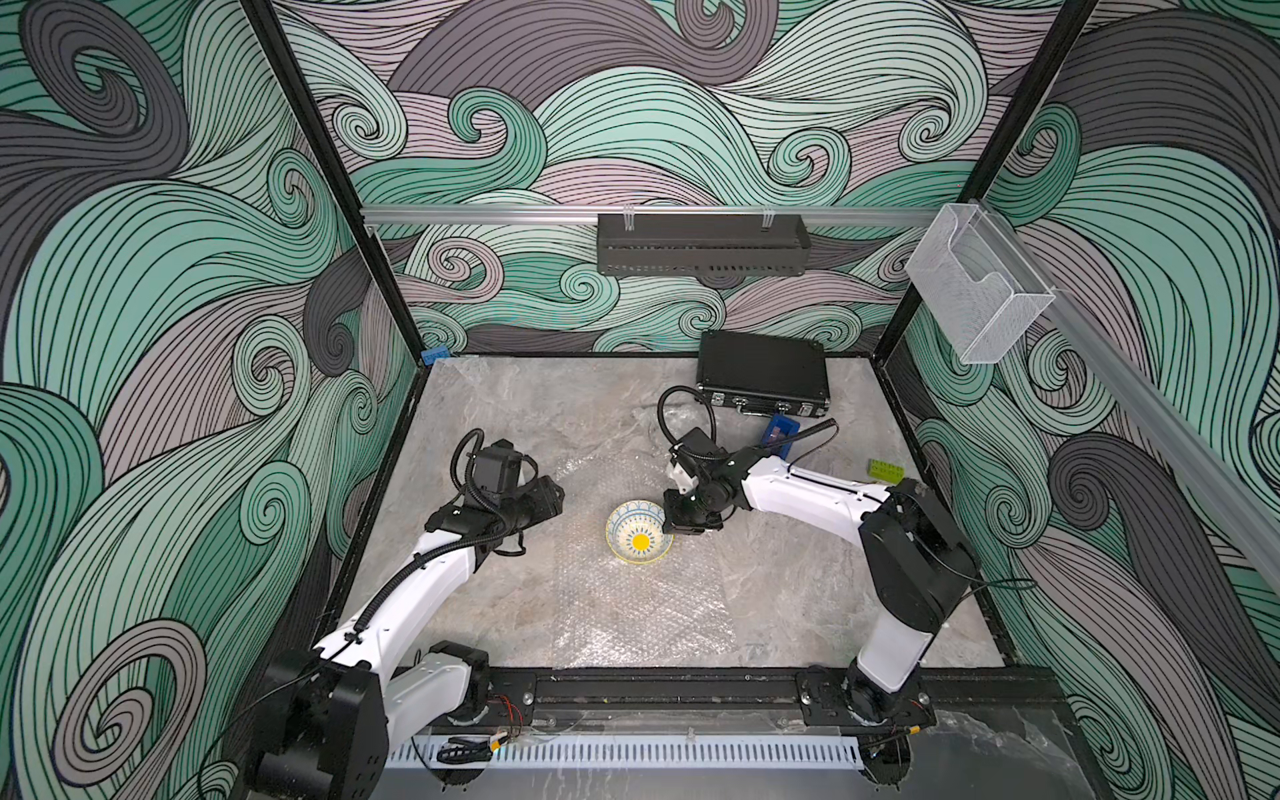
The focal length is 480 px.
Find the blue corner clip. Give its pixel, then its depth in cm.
(429, 357), 124.4 cm
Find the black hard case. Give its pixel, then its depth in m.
(757, 370), 1.158 m
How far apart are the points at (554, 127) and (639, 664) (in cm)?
93.0
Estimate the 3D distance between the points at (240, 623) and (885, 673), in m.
0.90
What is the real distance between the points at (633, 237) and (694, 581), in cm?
66.0
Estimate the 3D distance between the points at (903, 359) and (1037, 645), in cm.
63.1
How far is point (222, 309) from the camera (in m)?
0.67
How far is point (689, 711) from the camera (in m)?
0.74
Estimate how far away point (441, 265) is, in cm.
108.9
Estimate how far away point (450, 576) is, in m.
0.54
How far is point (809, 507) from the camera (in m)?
0.56
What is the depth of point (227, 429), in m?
0.68
